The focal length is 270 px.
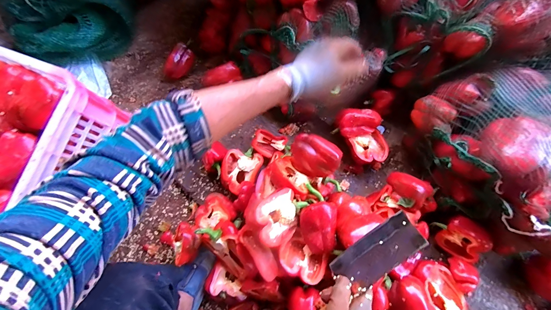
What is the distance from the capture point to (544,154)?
0.43 metres

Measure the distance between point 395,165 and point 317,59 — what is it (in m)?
0.43

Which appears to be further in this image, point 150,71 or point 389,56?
point 150,71

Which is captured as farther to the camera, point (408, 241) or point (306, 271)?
point (306, 271)

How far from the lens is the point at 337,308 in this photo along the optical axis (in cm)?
37.4

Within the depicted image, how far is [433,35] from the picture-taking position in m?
0.56

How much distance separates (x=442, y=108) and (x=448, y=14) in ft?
0.60

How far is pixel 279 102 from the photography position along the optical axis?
1.217ft

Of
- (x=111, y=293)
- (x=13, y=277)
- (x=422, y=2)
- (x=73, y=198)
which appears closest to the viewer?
(x=13, y=277)

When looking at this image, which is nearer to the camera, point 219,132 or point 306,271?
point 219,132

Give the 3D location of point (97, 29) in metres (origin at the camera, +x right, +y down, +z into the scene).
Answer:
(-0.499, -0.353, 0.747)

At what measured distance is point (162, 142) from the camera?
0.29m

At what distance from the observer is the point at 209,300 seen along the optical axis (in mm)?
639

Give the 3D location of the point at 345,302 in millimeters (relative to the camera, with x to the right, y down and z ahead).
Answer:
(100, 210, 380)

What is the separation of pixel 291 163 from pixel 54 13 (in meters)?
0.77

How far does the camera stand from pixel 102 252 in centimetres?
22.1

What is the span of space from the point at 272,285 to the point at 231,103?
0.39 m

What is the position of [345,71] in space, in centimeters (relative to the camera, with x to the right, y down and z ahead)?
(10.0, -11.9, 37.9)

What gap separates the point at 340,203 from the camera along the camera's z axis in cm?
55.4

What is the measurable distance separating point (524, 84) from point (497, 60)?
0.07m

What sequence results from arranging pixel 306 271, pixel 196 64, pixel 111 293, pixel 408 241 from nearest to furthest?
pixel 111 293, pixel 408 241, pixel 306 271, pixel 196 64

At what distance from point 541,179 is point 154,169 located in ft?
1.93

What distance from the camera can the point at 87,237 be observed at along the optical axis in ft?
0.68
